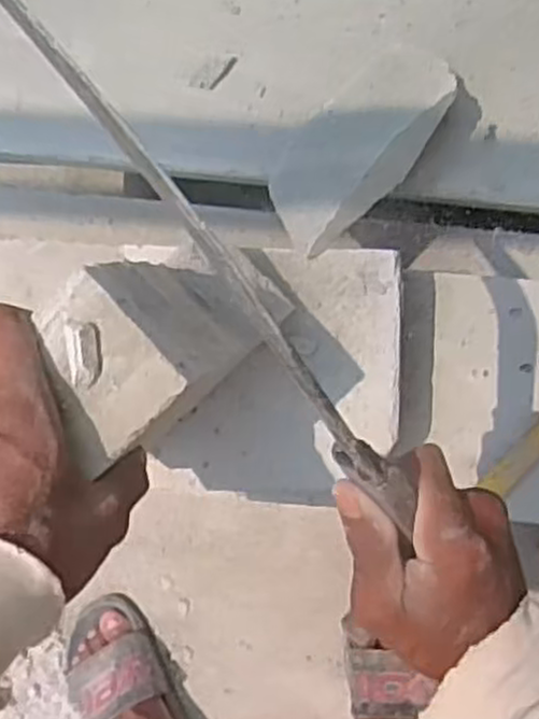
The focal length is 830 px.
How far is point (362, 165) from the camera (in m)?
0.58
